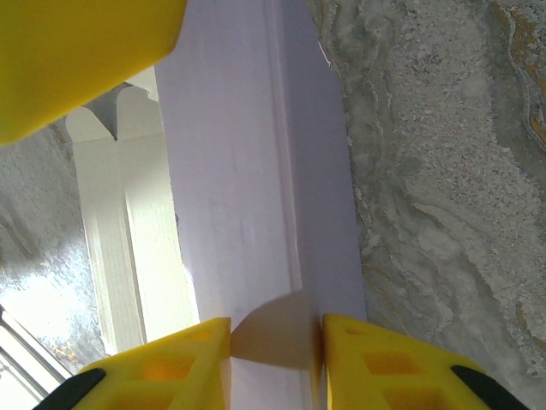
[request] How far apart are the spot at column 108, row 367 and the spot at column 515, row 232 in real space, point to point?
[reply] 8 inches
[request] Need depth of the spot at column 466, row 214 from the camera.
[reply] 8 inches
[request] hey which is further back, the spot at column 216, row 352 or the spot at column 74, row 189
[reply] the spot at column 74, row 189
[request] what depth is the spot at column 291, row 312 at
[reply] 3 inches
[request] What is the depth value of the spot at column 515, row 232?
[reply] 7 inches
